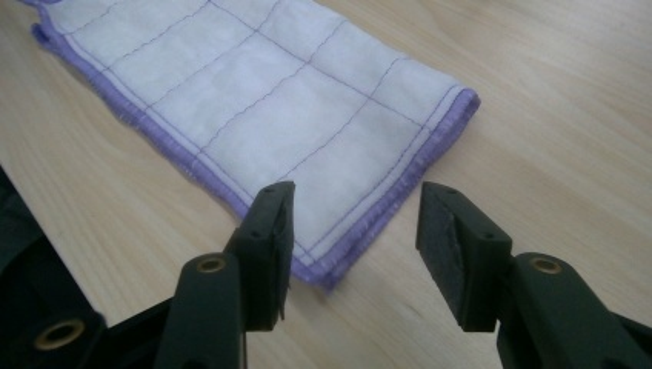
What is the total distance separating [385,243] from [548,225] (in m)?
0.075

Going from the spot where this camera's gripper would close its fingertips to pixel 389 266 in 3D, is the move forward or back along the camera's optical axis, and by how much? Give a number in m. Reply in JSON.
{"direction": "forward", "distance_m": 0.034}

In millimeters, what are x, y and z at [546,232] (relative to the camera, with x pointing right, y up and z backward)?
(100, -22, -151)

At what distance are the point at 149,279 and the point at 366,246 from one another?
0.098 meters

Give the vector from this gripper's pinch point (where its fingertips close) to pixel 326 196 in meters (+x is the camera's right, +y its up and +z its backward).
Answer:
(-0.008, 0.001, -0.051)

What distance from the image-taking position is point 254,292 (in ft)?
0.234

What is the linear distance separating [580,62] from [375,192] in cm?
15.1

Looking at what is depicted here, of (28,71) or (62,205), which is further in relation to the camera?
(28,71)

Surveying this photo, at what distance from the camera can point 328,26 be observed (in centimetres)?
21.8

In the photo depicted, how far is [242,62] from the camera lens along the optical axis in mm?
207

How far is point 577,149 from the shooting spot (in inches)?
6.66

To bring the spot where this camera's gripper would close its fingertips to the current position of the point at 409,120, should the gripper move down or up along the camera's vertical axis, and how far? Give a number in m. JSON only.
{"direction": "up", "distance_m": 0.040}

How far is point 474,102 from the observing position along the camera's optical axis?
0.170 metres

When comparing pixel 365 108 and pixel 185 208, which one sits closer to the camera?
pixel 185 208

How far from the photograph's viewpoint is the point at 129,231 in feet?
0.525

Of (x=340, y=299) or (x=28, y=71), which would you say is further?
(x=28, y=71)

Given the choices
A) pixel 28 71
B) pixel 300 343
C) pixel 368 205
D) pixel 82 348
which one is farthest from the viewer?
pixel 28 71

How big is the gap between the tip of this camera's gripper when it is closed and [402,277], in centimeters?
5.3

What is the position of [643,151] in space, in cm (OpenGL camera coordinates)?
(16.0, 1.7, -16.7)

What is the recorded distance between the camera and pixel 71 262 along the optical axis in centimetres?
15.4

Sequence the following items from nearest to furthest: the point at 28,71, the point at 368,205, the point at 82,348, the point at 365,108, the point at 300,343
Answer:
the point at 82,348
the point at 300,343
the point at 368,205
the point at 365,108
the point at 28,71

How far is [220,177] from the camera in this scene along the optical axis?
0.168 m

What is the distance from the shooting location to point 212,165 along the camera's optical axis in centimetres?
17.2

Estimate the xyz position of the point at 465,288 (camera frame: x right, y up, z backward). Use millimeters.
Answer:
(30, -22, -72)

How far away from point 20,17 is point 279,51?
0.192 meters

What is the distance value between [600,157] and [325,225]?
14.3 cm

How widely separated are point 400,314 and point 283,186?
0.260 ft
